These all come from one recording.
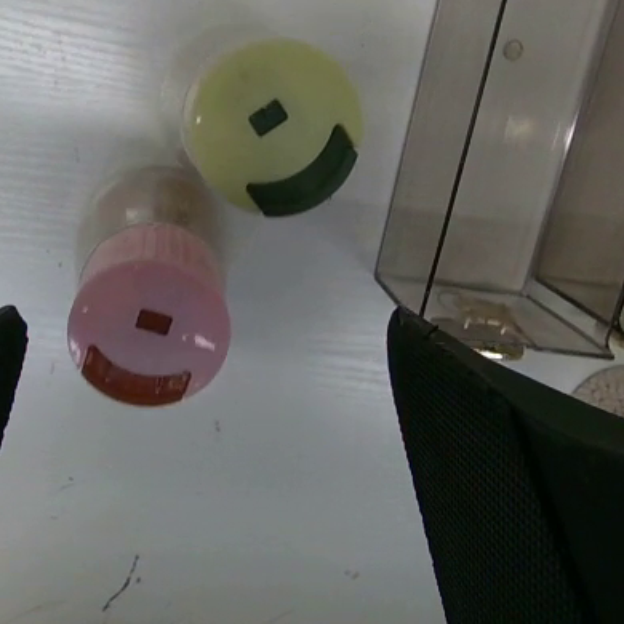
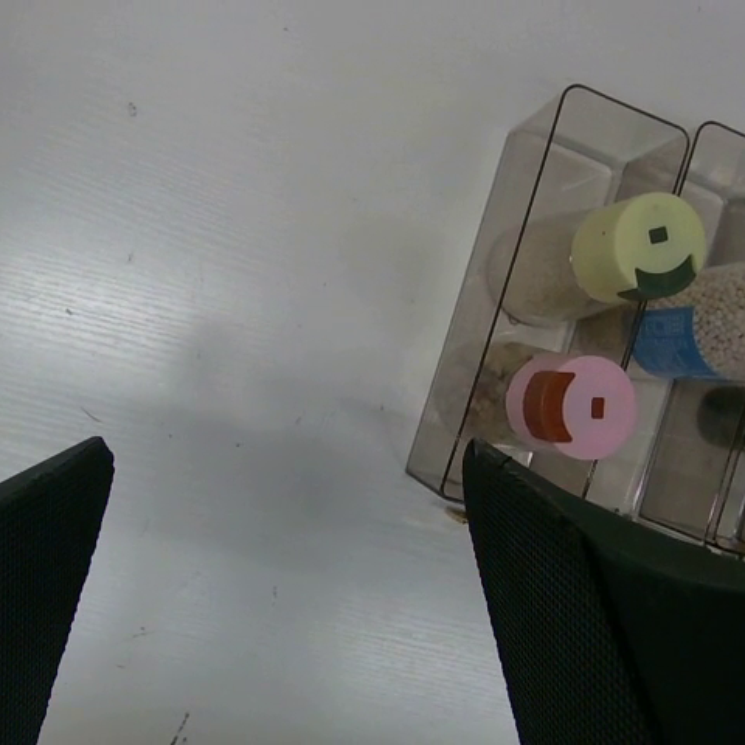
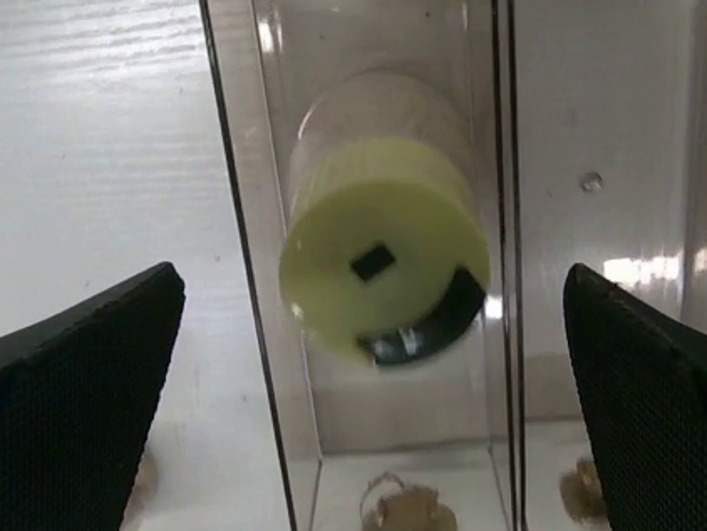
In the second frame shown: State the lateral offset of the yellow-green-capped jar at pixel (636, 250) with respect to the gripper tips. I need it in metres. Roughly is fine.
0.15 m to the right
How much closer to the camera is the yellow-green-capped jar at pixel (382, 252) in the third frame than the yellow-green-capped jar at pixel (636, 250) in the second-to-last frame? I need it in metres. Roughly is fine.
0.13 m
